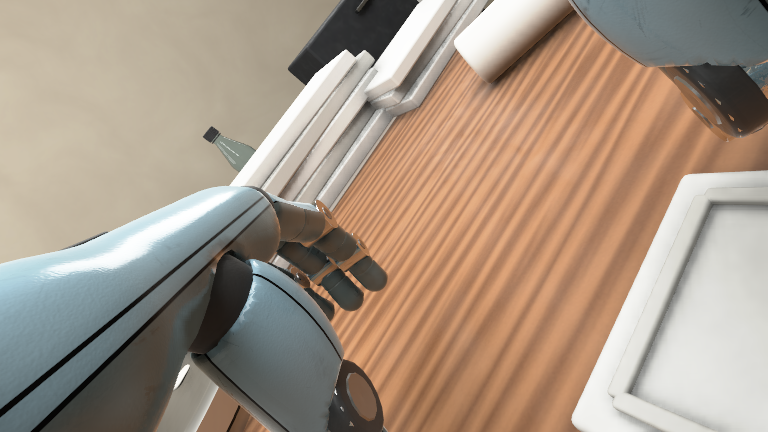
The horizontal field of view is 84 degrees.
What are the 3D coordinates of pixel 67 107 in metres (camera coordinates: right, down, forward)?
(-1.250, -0.429, 1.701)

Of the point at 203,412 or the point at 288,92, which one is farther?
the point at 288,92

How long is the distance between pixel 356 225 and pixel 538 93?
0.272 m

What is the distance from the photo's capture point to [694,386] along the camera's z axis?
0.533 ft

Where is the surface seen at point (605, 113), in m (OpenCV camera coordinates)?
(0.165, -0.076, 0.320)

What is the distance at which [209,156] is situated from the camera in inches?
76.28

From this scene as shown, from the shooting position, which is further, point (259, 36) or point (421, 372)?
point (259, 36)

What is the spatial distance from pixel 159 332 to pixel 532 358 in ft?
0.708

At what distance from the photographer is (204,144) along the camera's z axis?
1.926 metres

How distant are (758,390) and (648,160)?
152 millimetres

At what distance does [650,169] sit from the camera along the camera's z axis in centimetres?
25.7

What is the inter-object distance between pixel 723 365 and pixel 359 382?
0.453ft

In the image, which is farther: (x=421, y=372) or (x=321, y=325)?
(x=421, y=372)

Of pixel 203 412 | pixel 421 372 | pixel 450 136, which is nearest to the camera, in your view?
pixel 421 372

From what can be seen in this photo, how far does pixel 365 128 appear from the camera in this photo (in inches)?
28.70

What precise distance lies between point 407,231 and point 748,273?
0.984 feet

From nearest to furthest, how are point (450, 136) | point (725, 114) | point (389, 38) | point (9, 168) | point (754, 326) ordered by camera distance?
point (725, 114) < point (754, 326) < point (450, 136) < point (389, 38) < point (9, 168)

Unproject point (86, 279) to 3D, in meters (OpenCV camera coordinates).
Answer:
(-0.046, 0.010, 0.067)

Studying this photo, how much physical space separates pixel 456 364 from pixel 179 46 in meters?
2.018

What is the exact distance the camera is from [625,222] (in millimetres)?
248

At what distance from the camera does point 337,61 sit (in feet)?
2.303

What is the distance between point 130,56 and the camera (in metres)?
1.787

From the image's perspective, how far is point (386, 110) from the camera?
0.722 m
